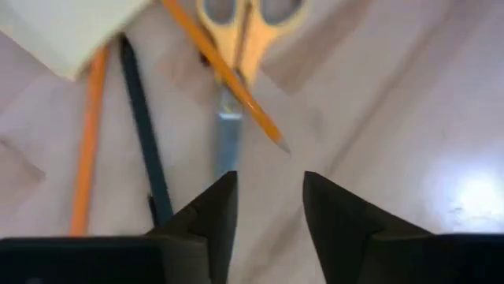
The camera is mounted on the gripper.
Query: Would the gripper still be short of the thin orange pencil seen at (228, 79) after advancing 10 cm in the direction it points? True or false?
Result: False.
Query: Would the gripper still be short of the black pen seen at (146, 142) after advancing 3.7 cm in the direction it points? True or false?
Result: True.
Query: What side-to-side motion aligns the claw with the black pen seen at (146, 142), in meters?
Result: That's 0.077 m to the left.
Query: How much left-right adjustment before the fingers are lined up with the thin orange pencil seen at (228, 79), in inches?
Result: For the thin orange pencil seen at (228, 79): 1.0 in to the left.
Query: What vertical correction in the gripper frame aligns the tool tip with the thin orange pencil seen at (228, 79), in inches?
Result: In the gripper frame, the vertical correction needed to align with the thin orange pencil seen at (228, 79) is 1.3 in up.
